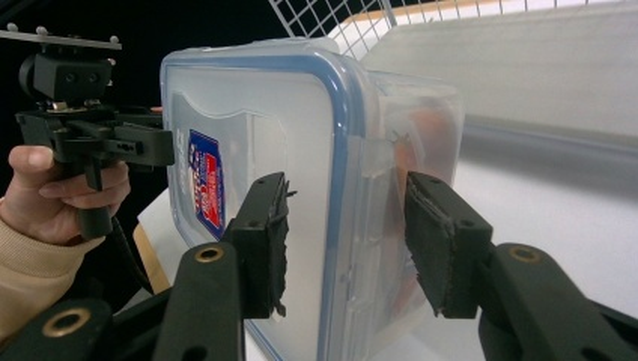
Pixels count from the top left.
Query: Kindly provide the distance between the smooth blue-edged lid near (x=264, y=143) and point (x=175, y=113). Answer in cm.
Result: Roughly 13.4 centimeters.
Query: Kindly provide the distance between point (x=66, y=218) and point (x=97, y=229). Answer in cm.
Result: Roughly 2.6 centimeters.
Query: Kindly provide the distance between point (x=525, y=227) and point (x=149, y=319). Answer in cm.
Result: Roughly 23.2 centimeters.
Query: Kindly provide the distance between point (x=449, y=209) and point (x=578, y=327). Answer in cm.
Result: Roughly 3.3 centimeters.
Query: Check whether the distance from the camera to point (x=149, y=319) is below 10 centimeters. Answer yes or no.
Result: Yes.
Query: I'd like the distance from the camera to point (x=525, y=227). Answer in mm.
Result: 218 millimeters from the camera.
